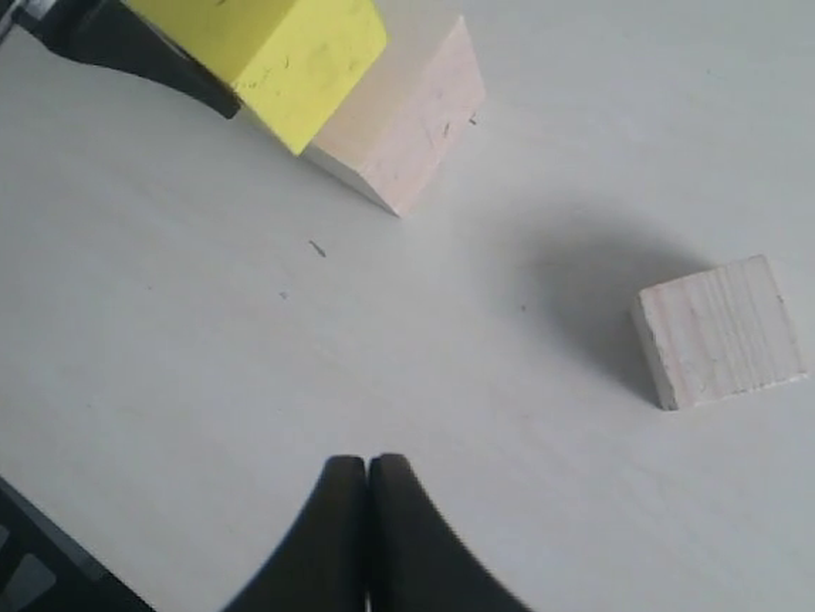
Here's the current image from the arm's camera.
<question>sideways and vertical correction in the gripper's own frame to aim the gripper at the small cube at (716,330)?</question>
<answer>right: 5.5in, down: 1.2in</answer>
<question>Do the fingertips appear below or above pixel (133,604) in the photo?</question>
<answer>above</answer>
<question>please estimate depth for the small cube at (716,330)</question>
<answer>approximately 10.9in</answer>
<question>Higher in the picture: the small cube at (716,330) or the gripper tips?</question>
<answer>the small cube at (716,330)</answer>
